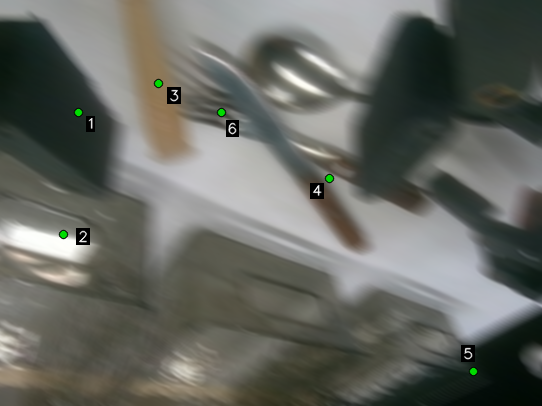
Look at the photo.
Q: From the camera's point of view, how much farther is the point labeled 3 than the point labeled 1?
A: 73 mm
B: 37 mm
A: A
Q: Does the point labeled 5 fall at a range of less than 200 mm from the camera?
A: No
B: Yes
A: A
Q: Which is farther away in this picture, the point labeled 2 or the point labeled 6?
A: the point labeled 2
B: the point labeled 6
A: A
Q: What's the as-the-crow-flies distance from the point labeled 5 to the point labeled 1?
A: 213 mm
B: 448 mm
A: B
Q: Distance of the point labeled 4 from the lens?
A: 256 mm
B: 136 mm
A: A
